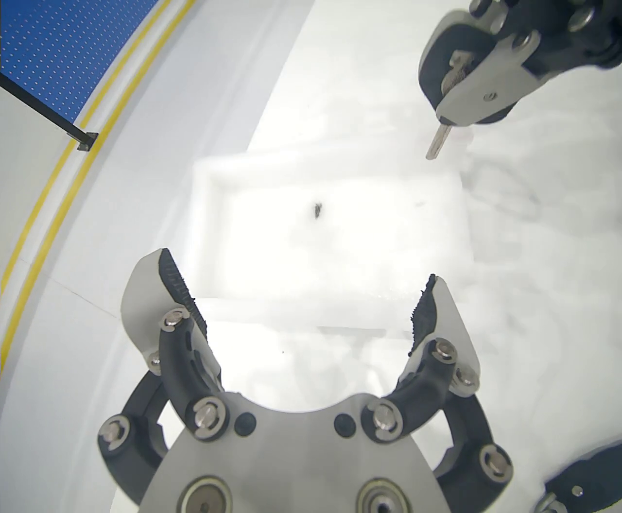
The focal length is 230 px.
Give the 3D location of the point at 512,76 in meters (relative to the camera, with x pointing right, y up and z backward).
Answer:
(0.092, 0.079, -0.090)

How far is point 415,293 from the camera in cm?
18.8

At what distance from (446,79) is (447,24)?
25 mm

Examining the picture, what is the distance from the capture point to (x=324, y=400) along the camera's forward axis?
0.649 feet

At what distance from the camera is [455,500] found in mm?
52

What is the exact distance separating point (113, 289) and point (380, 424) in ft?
4.561

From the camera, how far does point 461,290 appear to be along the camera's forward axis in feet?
0.632

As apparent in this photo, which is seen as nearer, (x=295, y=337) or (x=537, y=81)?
(x=537, y=81)

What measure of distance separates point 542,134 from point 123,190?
162.9 cm

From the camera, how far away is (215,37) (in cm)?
142.8

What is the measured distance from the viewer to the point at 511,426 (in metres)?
0.161

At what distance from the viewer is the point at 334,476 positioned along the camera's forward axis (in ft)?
0.165

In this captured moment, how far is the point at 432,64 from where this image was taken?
0.375 feet

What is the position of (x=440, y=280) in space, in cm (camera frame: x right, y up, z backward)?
(6.9, -1.0, -11.1)

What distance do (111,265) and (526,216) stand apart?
1.485 metres

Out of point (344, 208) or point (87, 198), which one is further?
point (87, 198)

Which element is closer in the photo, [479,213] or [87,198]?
[479,213]

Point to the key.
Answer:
[435, 145]
